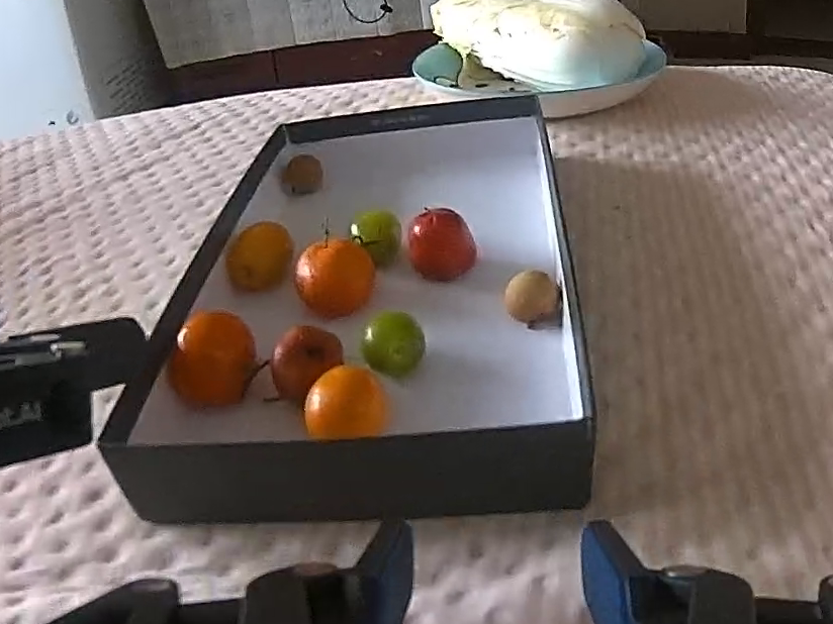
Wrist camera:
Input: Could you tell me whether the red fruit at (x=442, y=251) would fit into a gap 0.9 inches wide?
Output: No.
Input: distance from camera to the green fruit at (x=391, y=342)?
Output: 11.8 inches.
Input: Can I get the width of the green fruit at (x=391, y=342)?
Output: 1.0 inches.
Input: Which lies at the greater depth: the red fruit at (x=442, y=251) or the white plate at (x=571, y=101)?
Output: The white plate.
